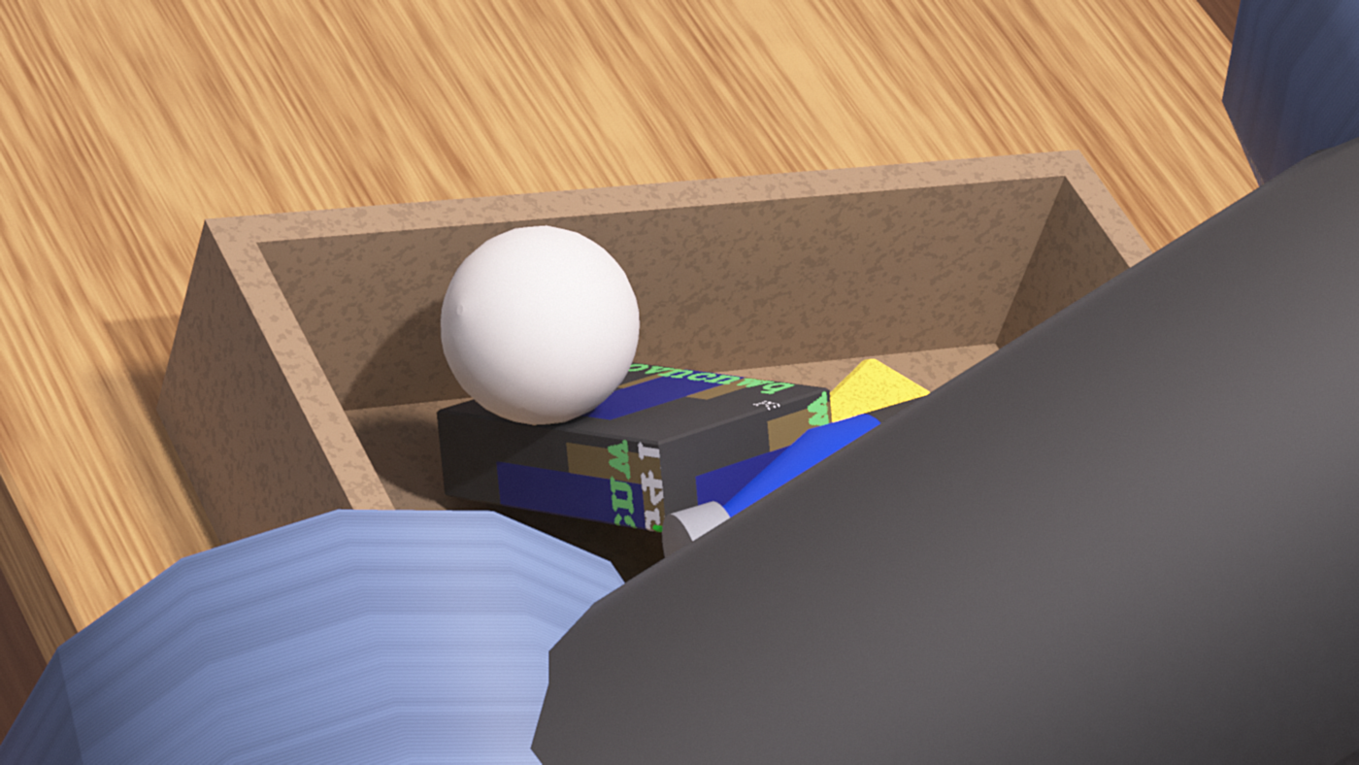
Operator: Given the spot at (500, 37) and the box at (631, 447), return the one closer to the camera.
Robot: The box at (631, 447).
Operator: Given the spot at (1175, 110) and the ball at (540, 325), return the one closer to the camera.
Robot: The ball at (540, 325).
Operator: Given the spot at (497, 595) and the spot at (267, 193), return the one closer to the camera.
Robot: The spot at (497, 595).
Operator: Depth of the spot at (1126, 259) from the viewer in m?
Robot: 1.3 m.
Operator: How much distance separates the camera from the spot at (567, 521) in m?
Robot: 1.3 m.
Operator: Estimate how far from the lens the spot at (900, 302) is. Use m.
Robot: 1.4 m.
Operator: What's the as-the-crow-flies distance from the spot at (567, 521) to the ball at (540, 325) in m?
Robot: 0.1 m.
